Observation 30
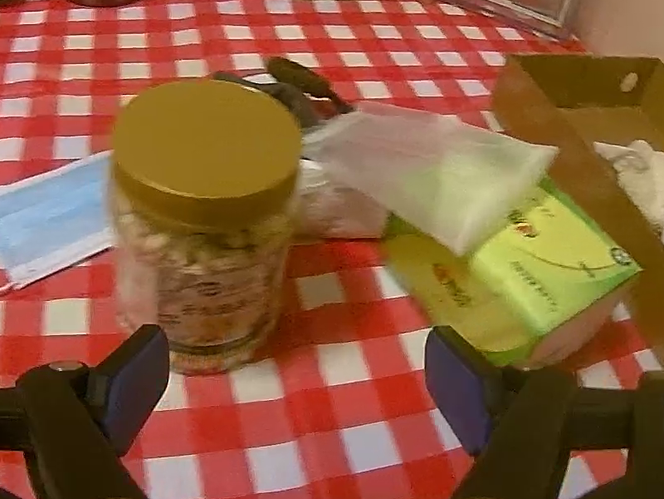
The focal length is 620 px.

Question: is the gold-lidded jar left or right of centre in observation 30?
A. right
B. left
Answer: B

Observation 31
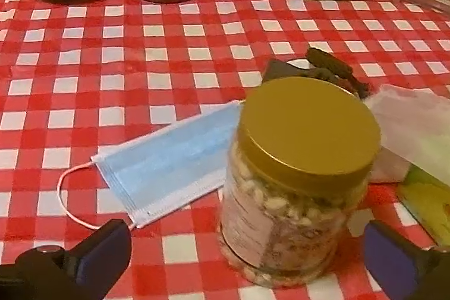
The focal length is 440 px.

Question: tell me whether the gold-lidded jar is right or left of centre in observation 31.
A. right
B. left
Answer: A

